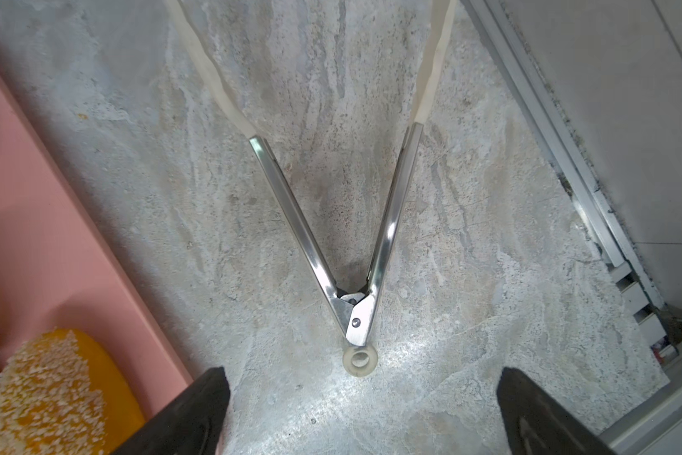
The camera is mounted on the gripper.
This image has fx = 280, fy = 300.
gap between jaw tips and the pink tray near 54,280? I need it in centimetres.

22 cm.

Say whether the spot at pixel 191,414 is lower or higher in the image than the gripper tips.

Lower.

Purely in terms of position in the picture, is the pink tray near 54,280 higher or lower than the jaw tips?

Higher.

